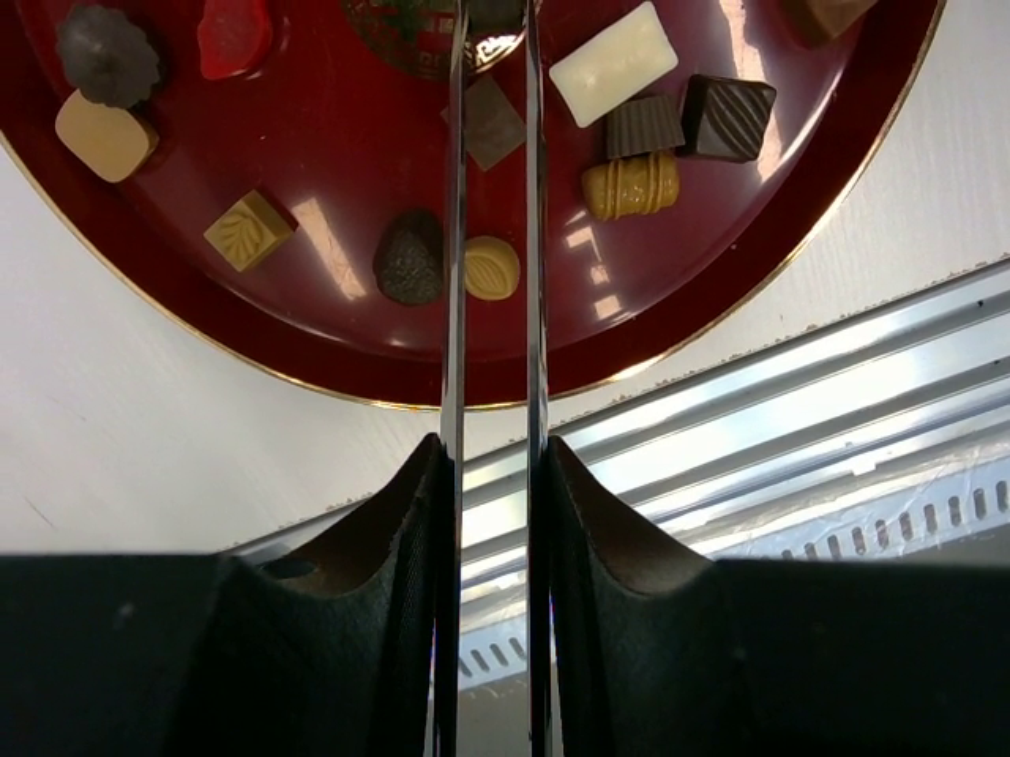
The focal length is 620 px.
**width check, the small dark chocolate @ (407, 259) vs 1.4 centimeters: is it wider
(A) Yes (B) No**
(A)

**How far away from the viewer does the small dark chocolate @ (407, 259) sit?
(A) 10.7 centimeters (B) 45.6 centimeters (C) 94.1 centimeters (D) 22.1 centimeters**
(D)

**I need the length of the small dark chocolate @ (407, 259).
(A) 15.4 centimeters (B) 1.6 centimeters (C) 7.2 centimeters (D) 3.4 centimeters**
(D)

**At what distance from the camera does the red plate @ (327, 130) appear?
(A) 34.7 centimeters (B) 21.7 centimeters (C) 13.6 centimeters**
(B)

